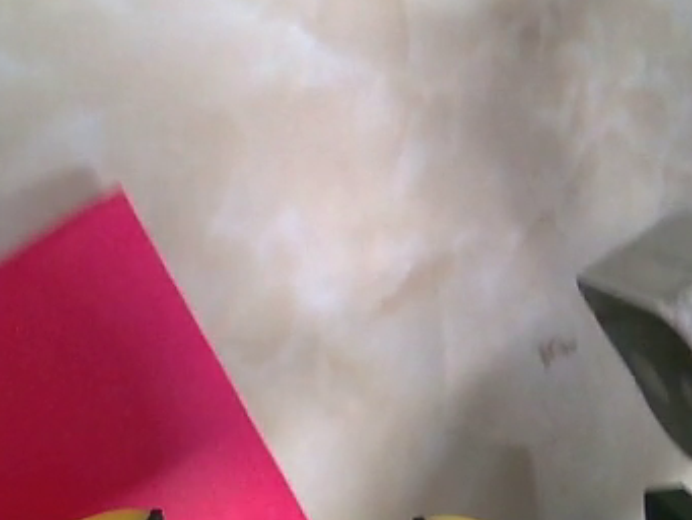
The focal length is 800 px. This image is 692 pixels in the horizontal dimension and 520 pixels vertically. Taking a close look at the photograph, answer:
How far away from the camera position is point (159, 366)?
0.359 ft

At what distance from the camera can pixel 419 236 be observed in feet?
0.486

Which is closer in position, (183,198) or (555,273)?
(183,198)

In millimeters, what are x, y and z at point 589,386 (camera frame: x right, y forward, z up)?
(57, 192, -30)

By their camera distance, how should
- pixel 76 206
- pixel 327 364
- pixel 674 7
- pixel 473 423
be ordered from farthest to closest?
pixel 674 7 > pixel 473 423 > pixel 327 364 > pixel 76 206

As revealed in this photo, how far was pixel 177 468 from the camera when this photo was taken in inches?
4.41

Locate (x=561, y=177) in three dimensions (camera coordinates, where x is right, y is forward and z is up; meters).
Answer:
(0.047, 0.181, 0.018)

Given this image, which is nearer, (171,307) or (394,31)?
(171,307)

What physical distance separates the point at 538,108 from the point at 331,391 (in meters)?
0.080

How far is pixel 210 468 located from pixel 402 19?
0.275 ft

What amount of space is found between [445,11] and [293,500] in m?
0.093

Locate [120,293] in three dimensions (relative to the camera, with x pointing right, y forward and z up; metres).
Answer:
(-0.030, 0.105, -0.004)

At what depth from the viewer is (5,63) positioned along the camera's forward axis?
3.70 inches

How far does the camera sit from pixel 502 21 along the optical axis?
0.164 m

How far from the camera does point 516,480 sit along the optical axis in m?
0.173

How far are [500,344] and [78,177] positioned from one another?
0.097 meters

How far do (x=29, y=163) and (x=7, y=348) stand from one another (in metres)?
0.023

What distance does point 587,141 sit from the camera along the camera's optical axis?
18.8 cm

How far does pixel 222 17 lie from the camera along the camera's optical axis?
0.116 metres

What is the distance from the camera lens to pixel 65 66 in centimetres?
10.0

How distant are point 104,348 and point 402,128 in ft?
0.224

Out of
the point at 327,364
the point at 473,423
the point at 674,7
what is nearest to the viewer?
the point at 327,364

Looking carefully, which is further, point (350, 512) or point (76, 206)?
point (350, 512)
